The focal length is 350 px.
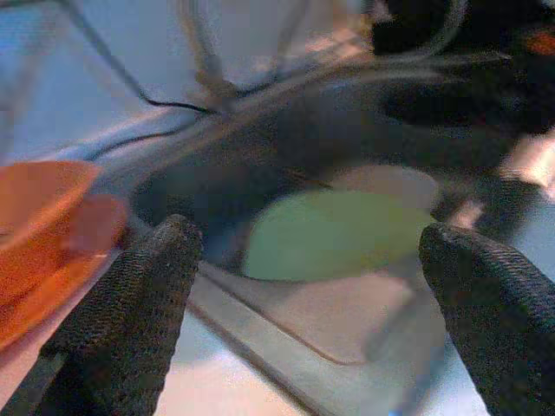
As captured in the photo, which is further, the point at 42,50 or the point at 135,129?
the point at 135,129

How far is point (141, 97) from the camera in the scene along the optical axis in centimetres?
47.9

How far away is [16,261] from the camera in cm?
21.4

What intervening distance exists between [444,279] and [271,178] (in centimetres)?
47.5

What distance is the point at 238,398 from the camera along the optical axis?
0.500 feet

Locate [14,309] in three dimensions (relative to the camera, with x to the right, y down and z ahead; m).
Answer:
(-0.180, 0.068, 0.239)

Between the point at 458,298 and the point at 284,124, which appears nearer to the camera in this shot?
the point at 458,298

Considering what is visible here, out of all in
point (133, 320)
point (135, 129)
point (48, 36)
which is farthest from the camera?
point (135, 129)

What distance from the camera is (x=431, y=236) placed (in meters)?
0.093

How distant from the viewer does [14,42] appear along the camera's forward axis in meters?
0.365

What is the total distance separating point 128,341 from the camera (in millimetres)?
63

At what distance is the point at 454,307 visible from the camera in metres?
0.081

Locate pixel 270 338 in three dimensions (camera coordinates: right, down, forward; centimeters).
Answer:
(-0.4, 6.4, 17.6)

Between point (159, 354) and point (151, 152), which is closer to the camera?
point (159, 354)

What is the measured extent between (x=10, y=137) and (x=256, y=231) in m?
0.308

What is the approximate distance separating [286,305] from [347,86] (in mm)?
476

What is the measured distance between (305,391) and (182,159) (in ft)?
1.192

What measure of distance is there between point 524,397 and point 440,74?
536mm

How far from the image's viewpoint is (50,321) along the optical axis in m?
0.228

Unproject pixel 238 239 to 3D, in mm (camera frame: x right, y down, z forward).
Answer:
(-62, 44, 522)

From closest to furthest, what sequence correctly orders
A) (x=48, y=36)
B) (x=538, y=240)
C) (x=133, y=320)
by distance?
(x=133, y=320)
(x=538, y=240)
(x=48, y=36)

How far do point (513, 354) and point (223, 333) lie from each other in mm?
149

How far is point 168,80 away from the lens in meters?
0.495
